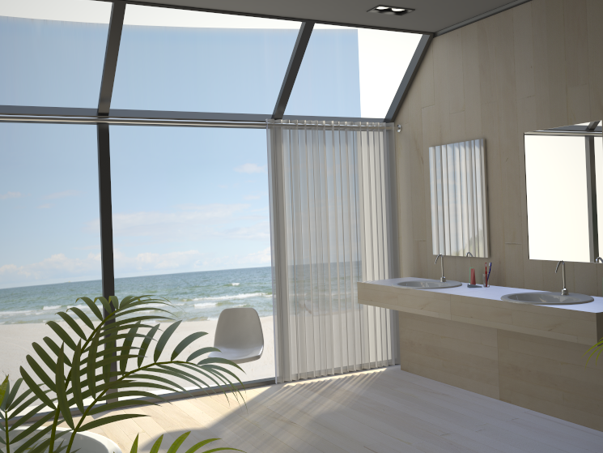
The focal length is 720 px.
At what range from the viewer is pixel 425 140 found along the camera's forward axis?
5.85 m

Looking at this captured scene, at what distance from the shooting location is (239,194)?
15941 millimetres

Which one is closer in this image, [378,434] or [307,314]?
[378,434]

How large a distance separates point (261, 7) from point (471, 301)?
2.41 meters

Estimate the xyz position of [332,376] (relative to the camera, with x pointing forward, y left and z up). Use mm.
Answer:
(5946, -254, -1234)

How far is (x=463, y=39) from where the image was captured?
5373 mm

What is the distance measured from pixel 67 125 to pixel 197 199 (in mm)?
3095

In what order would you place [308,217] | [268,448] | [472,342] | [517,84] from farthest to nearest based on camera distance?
[308,217]
[472,342]
[517,84]
[268,448]

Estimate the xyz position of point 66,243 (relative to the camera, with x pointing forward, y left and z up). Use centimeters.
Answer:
(1491, 485, -35)

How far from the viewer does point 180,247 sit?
51.4 feet

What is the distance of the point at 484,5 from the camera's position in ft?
16.2

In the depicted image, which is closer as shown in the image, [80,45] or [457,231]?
[457,231]

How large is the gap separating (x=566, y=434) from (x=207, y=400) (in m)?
2.51

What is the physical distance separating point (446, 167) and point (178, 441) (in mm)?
4458

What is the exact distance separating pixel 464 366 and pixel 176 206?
438 inches

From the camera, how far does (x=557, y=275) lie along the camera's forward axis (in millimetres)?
4653

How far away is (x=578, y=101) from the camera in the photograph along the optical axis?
4430mm

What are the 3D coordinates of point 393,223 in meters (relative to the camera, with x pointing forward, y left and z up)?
(6.14, -0.79, 0.03)

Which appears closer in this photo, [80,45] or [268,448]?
[268,448]

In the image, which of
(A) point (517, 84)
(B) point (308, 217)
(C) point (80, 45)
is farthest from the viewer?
(C) point (80, 45)

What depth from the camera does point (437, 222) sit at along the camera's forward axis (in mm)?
5721

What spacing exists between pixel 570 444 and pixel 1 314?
12.8 metres

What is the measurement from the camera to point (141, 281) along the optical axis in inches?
608
